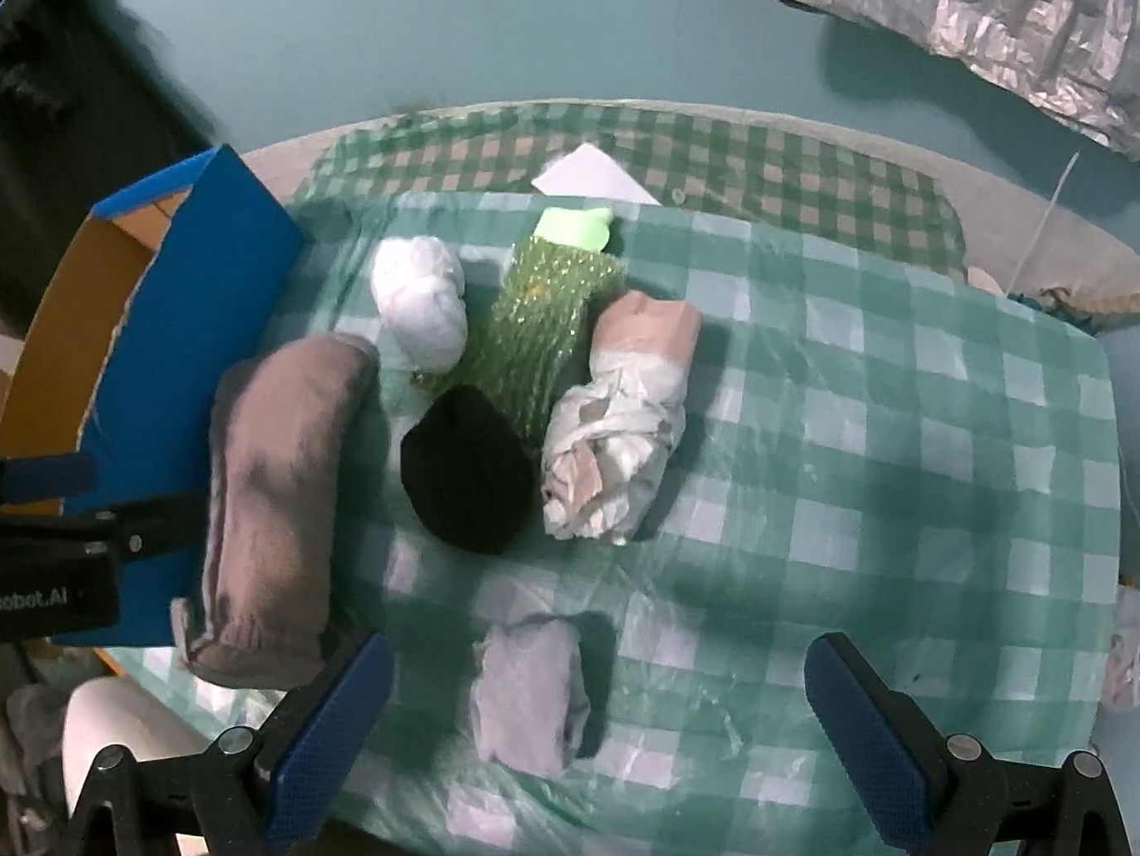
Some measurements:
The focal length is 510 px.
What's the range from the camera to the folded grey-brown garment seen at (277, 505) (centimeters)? 21.8
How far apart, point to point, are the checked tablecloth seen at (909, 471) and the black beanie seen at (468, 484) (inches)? 8.6
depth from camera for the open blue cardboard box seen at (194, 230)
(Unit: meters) 0.201
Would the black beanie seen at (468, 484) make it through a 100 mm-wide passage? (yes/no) Yes
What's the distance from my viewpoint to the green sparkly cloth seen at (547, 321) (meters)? 0.230
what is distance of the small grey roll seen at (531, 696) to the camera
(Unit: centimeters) 19.3
